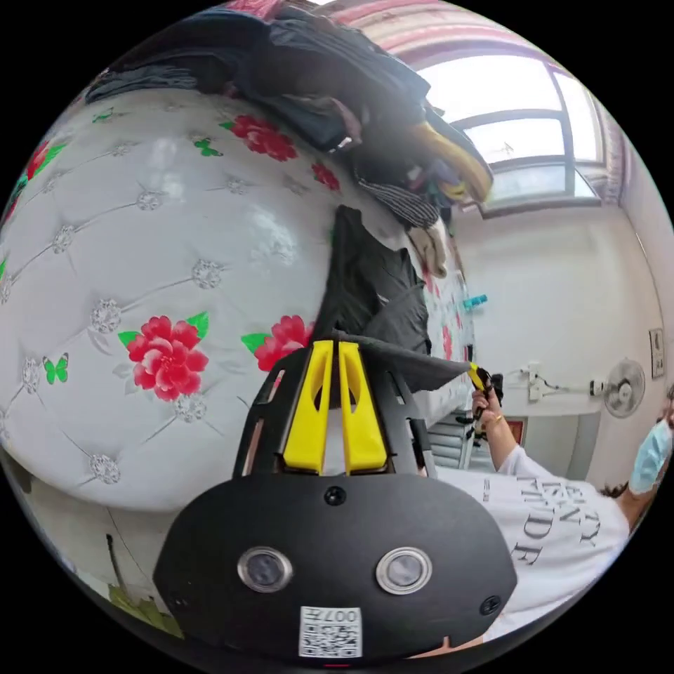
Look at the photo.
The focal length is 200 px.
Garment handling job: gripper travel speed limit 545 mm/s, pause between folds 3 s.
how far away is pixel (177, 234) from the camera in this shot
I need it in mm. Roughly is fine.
221

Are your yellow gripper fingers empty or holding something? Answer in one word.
Holding

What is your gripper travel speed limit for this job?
545 mm/s

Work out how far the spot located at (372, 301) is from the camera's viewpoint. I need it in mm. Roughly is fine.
562

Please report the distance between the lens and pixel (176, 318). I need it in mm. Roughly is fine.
226

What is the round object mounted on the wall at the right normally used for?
Blowing air to cool people

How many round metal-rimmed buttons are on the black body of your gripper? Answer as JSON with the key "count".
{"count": 2}

